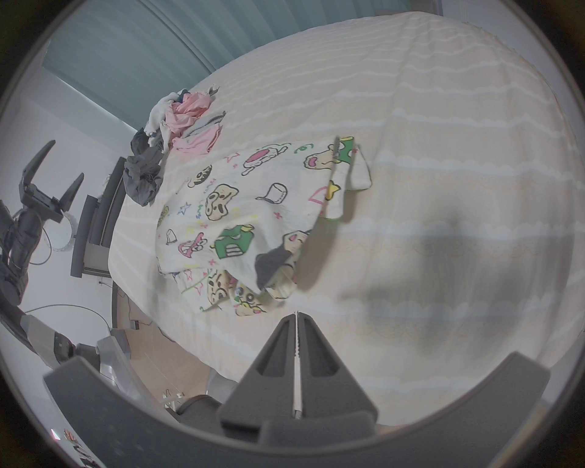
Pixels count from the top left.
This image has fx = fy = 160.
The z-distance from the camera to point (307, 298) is 15.1 centimetres.
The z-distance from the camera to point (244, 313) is 14.8 centimetres.
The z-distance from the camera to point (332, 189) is 13.9 centimetres.
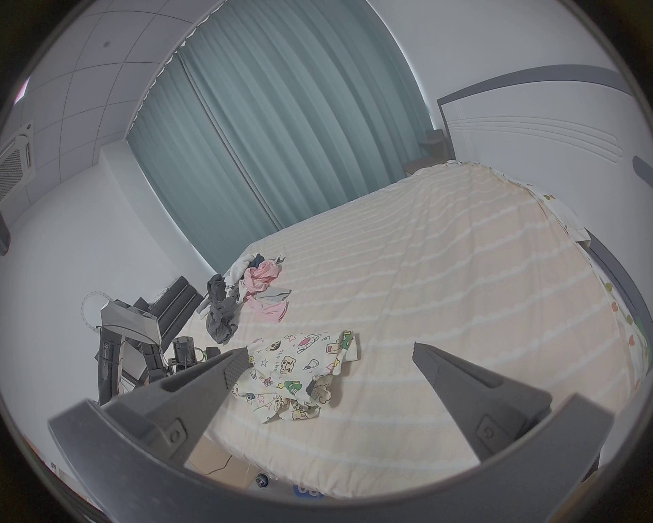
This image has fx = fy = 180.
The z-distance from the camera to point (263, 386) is 35.3 centimetres.
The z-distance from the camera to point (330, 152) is 135.6 centimetres.
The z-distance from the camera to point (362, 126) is 118.8 centimetres.
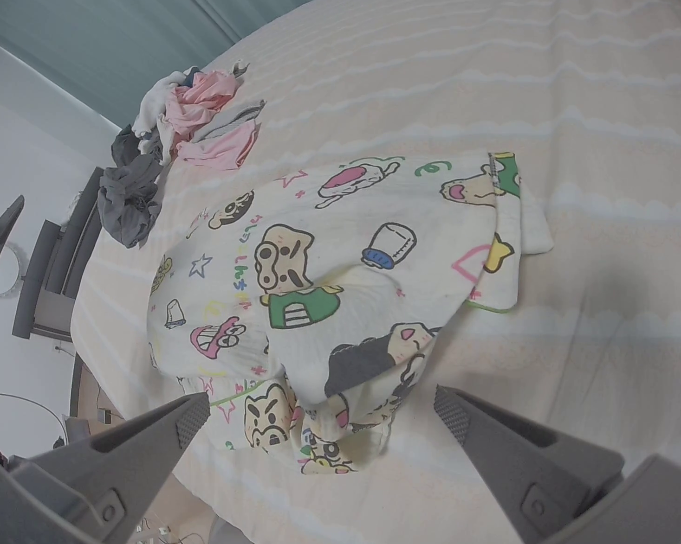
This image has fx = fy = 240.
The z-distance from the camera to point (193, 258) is 18.4 centimetres.
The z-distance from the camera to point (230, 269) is 16.3 centimetres.
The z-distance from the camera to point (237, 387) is 15.4 centimetres.
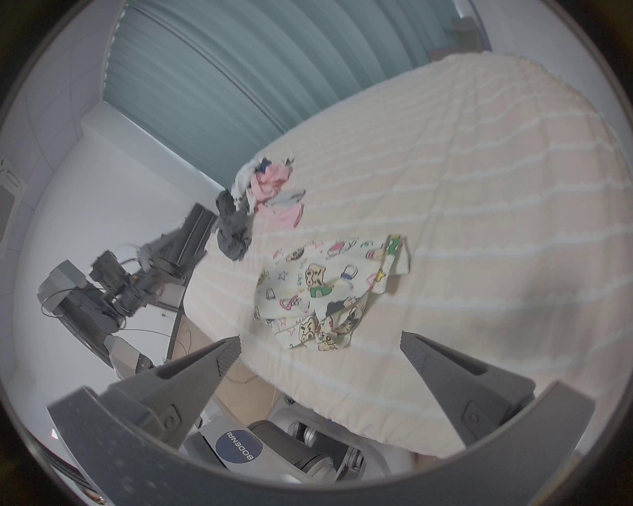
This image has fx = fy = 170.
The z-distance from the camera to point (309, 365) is 28.0 centimetres.
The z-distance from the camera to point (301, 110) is 121.9 centimetres.
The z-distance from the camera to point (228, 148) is 171.2 centimetres.
